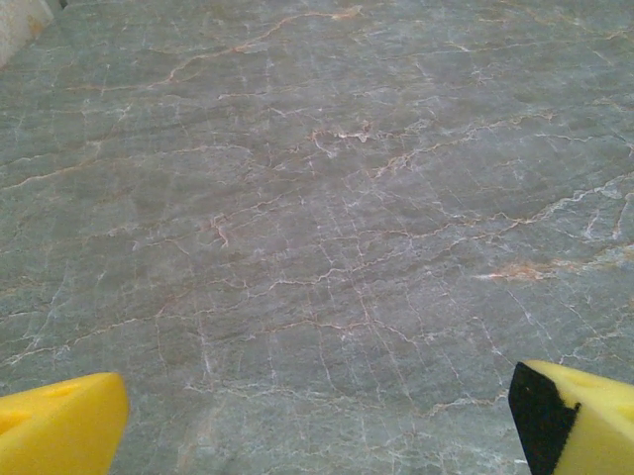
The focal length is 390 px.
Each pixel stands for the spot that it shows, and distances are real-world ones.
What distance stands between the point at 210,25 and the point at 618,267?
355 mm

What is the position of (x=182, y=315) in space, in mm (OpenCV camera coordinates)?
(-61, 36, 182)

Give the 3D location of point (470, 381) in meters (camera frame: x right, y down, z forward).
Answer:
(0.065, 0.059, 0.160)

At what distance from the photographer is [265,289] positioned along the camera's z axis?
18.9 cm

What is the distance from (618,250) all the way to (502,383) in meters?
0.100

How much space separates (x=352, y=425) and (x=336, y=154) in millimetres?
155

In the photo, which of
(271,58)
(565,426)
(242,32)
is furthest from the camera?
(242,32)

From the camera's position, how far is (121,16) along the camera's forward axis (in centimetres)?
36.3

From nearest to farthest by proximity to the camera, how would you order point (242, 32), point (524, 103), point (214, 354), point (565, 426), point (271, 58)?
point (565, 426)
point (214, 354)
point (524, 103)
point (271, 58)
point (242, 32)

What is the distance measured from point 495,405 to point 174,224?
0.582 feet

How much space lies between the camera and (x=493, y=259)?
0.637ft

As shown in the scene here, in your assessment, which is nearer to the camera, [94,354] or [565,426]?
[565,426]

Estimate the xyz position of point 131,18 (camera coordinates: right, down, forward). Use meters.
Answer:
(-0.169, -0.206, 0.360)

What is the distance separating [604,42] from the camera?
1.012ft

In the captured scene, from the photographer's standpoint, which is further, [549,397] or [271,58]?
[271,58]

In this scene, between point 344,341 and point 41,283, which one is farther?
point 41,283

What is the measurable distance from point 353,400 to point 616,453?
104 millimetres

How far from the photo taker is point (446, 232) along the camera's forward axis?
0.205 meters

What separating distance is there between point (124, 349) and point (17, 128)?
0.201 m

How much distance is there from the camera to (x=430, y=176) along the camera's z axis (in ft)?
0.751

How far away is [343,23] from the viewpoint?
0.341m

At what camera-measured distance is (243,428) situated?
0.153 metres

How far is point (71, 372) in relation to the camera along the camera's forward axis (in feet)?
0.552
